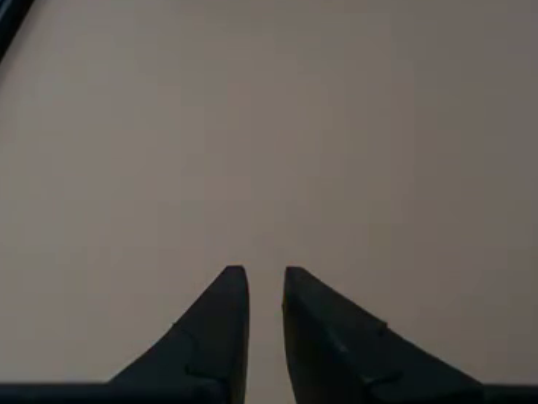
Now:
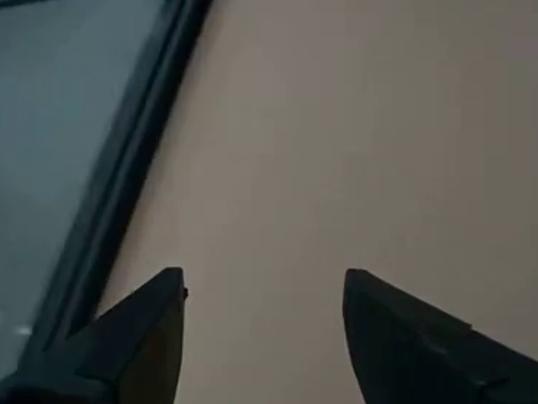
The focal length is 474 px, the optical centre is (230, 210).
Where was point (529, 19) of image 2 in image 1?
[242, 59]
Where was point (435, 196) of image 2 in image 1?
[153, 190]
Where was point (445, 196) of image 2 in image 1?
[159, 190]
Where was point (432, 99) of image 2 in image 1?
[168, 114]
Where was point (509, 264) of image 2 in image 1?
[188, 243]
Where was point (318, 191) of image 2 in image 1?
[75, 182]
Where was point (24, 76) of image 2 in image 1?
out of view
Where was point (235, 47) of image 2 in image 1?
[40, 55]
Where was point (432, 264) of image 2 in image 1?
[139, 242]
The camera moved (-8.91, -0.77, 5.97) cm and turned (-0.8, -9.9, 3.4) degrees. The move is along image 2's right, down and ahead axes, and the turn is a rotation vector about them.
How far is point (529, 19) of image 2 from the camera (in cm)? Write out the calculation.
In image 1: (242, 59)
Lens distortion: small
With the camera's turn undone = (242, 59) rotated by (0.8, 9.9, -3.4) degrees = (316, 46)
Shift in x = 316 − 529 = -213 px
Pixels from centre = 316 − 230 = 86 px
Depth = (focal length × move right − pixels from centre × move ahead) / shift = (474 × (-8.91) − 86 × 5.97) / (-213) = (-4223.34 − 513.42) / (-213) = -4736.76 / (-213) = 22.2 cm
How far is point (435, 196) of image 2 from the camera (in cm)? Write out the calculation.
In image 1: (153, 190)
Lens distortion: small
With the camera's turn undone = (153, 190) rotated by (0.8, 9.9, -3.4) degrees = (234, 186)
Shift in x = 234 − 435 = -201 px
Pixels from centre = 234 − 230 = 4 px
Depth = (focal length × move right − pixels from centre × move ahead) / shift = (474 × (-8.91) − 4 × 5.97) / (-201) = (-4223.34 − 23.88) / (-201) = -4247.22 / (-201) = 21.1 cm
